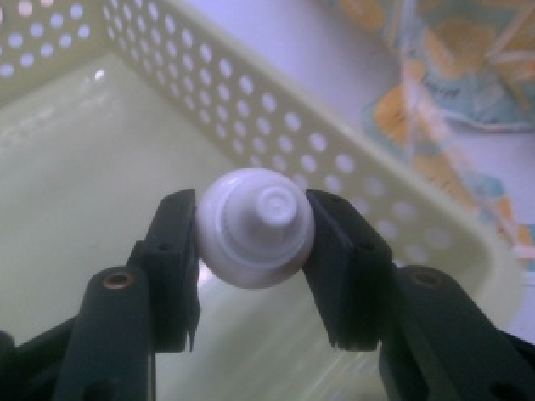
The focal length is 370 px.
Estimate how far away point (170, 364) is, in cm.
18.5
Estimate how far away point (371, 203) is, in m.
0.158
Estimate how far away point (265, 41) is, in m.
0.279
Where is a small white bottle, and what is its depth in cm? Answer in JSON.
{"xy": [255, 228], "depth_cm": 8.0}
